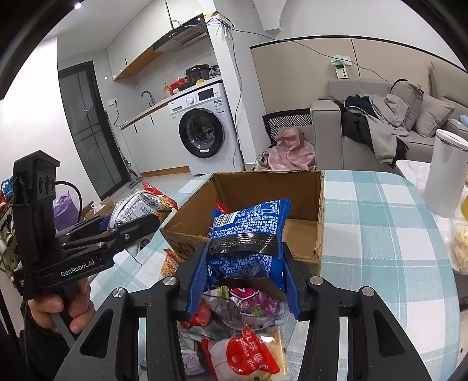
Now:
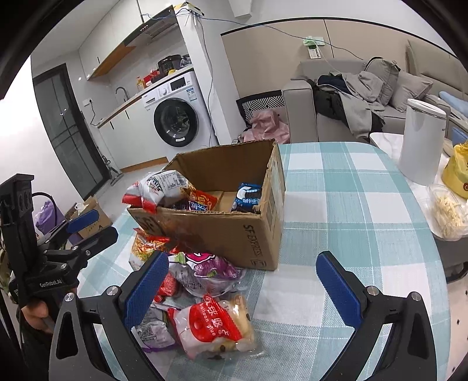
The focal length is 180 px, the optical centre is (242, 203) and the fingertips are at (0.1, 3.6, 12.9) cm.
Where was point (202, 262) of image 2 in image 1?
[247, 298]
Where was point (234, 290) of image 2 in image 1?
[273, 324]
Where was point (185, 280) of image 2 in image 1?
[224, 313]
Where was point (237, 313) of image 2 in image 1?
[274, 346]
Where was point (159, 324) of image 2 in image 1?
[191, 354]
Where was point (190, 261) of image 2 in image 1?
[234, 296]
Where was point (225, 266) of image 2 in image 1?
[266, 301]
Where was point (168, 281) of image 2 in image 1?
[203, 312]
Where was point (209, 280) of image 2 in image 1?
[255, 318]
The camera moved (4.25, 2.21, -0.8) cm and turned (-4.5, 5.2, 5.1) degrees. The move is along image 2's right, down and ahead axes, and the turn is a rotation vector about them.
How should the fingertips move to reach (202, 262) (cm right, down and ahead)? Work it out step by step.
Match in image 1: (247, 298)
Lens distortion: too large to triangulate
Estimated depth ≈ 19.0 cm
Right of the camera ≈ -4.5 cm
Down from the camera ≈ 6.5 cm
Offset = (right, down, depth) − fingertips = (-4.5, 6.5, 19.0) − (0.1, 3.6, 12.9) = (-4.6, 2.9, 6.1) cm
Between the fingers? no
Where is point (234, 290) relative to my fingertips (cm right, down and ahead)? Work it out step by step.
Match in image 1: (273, 324)
Lens distortion: too large to triangulate
Estimated depth ≈ 21.2 cm
Right of the camera ≈ -1.0 cm
Down from the camera ≈ 11.2 cm
Offset = (right, down, depth) − fingertips = (-1.0, 11.2, 21.2) − (0.1, 3.6, 12.9) = (-1.1, 7.6, 8.3) cm
Between the fingers? no
